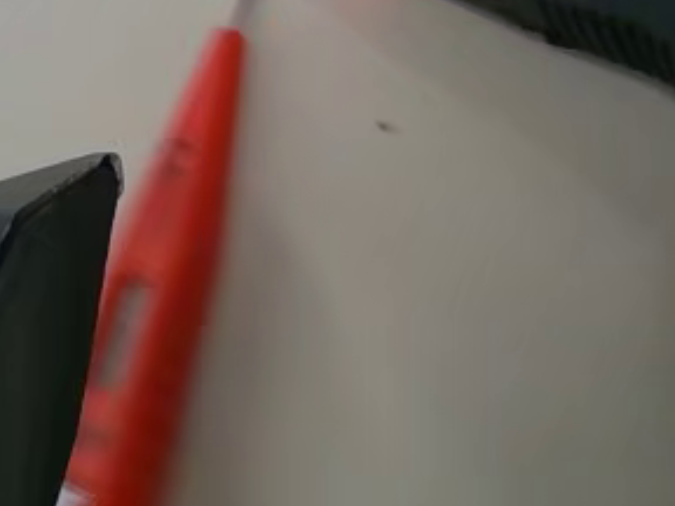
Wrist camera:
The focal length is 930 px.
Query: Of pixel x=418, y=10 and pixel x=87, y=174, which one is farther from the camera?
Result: pixel x=418, y=10
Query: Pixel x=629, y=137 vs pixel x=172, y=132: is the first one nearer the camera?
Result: Yes.
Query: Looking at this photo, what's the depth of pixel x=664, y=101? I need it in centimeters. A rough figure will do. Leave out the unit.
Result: 11
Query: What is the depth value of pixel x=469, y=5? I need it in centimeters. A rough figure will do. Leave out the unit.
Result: 14
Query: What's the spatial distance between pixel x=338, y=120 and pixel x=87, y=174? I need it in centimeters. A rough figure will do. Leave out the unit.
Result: 6
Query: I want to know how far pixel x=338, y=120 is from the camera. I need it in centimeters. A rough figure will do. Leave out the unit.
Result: 15
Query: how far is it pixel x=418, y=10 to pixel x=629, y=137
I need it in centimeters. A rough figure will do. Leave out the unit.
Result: 5
